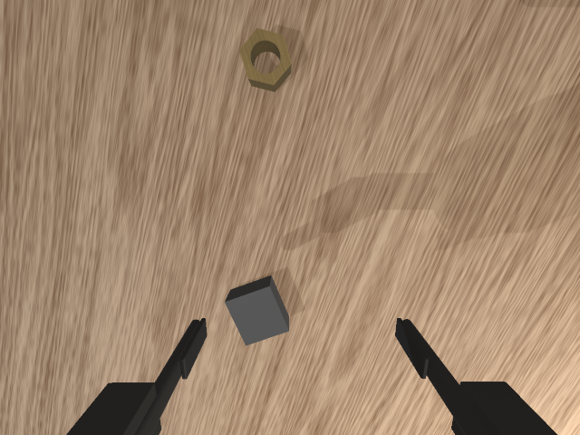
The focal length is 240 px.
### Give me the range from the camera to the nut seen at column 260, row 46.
13.7 cm.

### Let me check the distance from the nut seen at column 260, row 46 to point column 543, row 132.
18.7 cm.

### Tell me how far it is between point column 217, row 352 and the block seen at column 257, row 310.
6.1 cm.

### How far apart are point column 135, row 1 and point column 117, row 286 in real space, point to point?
18.4 cm.

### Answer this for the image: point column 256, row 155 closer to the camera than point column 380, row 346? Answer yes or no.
Yes.

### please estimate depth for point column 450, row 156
15.9 cm.

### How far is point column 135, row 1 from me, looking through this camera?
13.9 cm.

